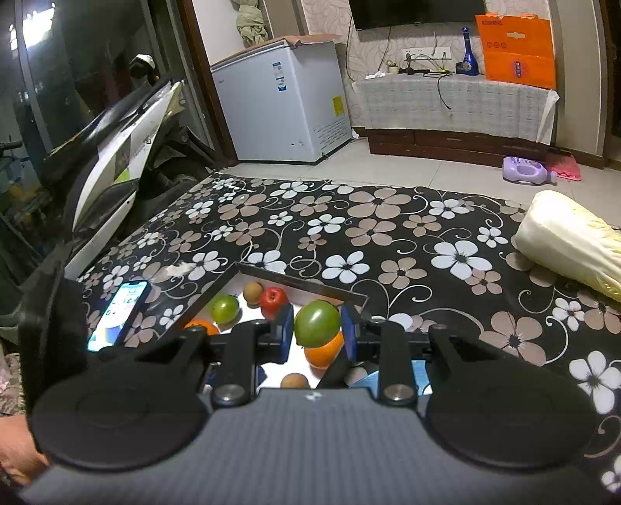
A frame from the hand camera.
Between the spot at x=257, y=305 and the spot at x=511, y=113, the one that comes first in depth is the spot at x=257, y=305.
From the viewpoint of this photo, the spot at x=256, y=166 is 215 cm away.
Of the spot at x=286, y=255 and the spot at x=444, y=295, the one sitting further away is the spot at x=286, y=255.
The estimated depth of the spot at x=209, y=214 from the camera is 57 cm.
